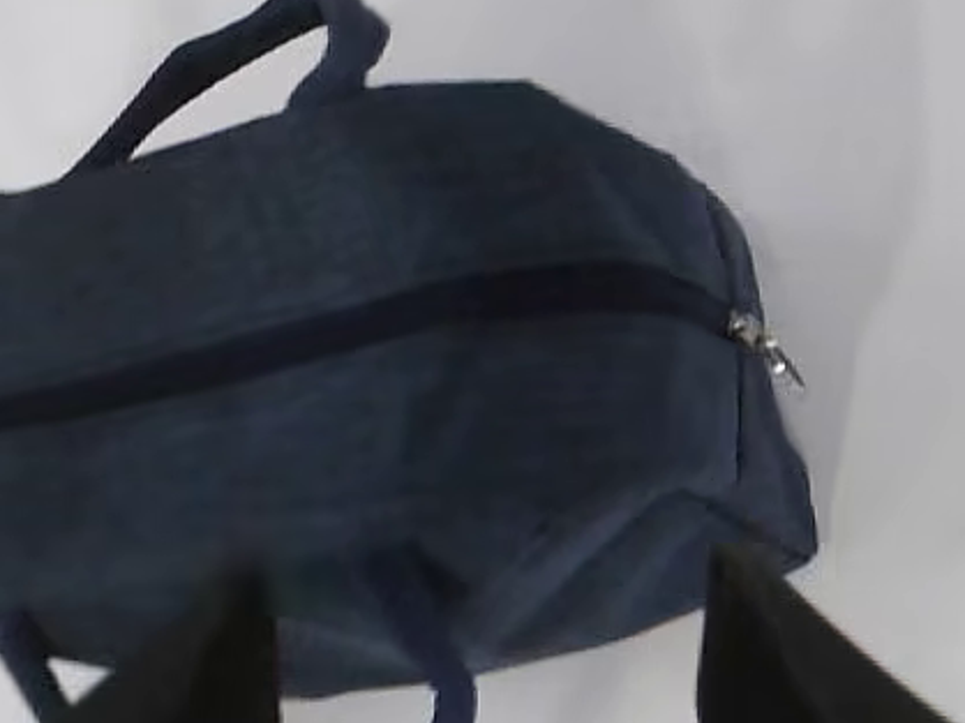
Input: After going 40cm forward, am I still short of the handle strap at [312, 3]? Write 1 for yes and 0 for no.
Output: 0
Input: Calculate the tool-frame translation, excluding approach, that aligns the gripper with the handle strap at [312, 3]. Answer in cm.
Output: 4.0cm to the left and 4.1cm up.
